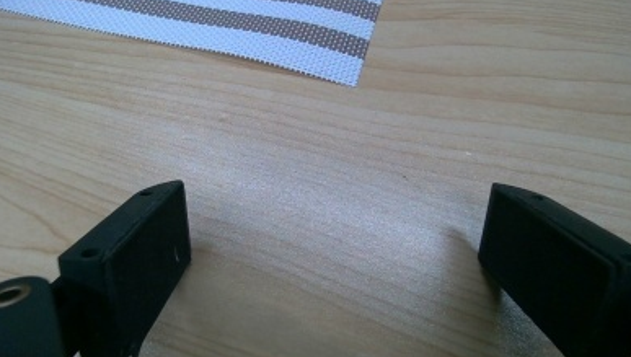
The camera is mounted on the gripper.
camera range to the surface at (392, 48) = 142 mm
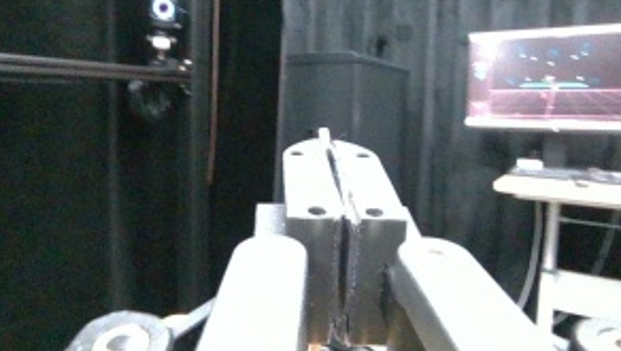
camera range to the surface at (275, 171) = 1504 mm
